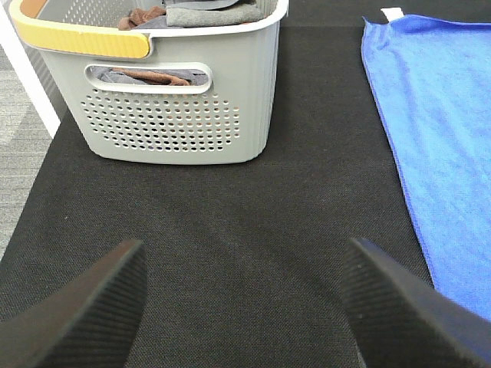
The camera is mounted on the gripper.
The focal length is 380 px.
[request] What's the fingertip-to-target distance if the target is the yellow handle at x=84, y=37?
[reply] around 286 millimeters
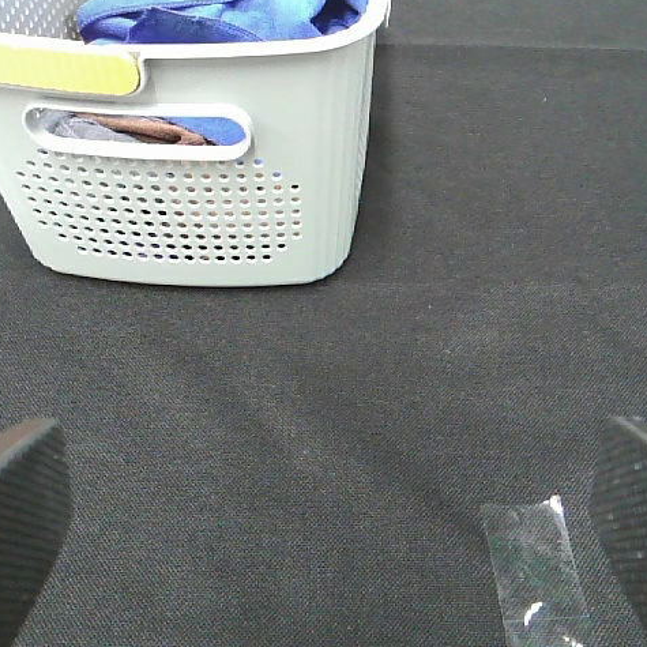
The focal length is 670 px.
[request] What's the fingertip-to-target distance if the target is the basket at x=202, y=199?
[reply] around 305 millimeters
